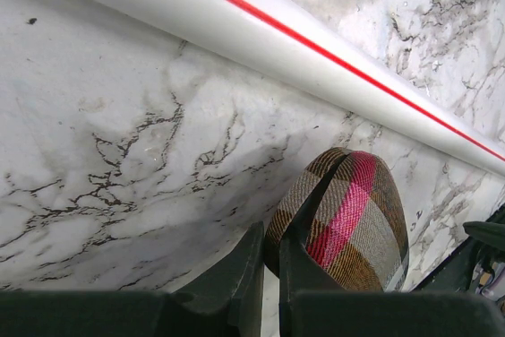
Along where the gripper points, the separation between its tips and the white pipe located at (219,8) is 14 millimetres.
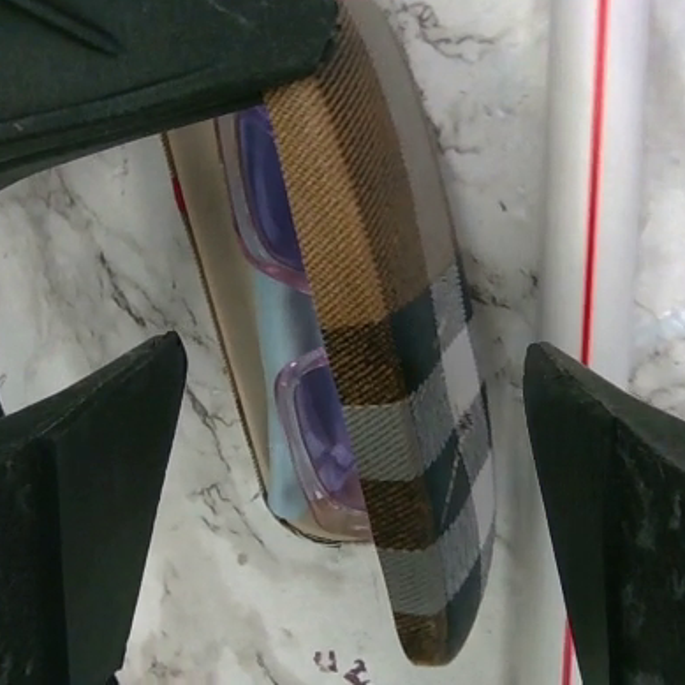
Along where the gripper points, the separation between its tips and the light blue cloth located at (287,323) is 26 millimetres.
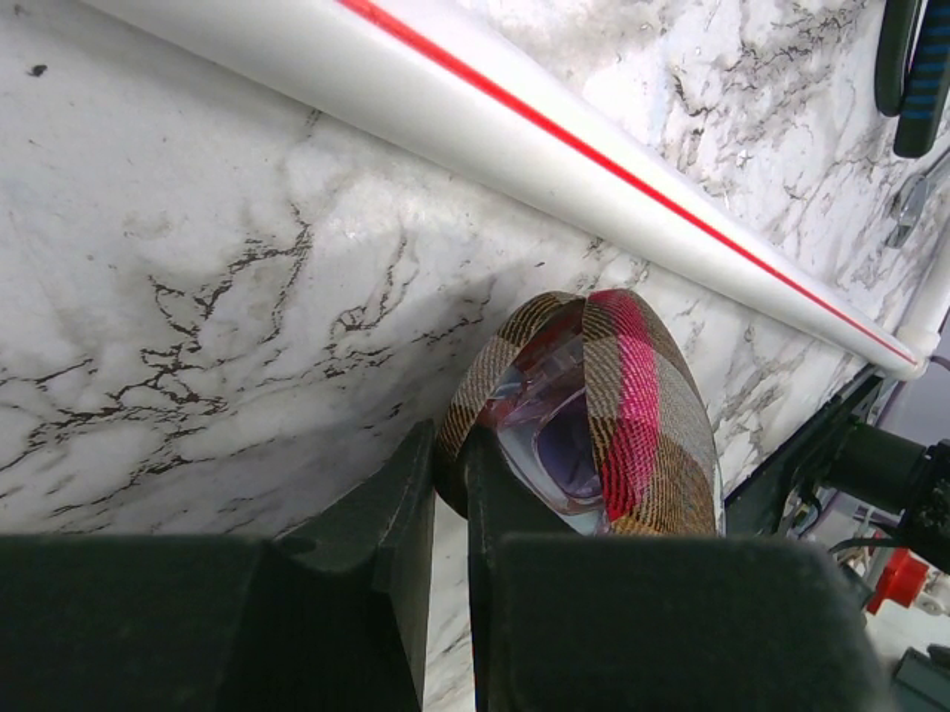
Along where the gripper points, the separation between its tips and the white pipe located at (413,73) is 8 millimetres.
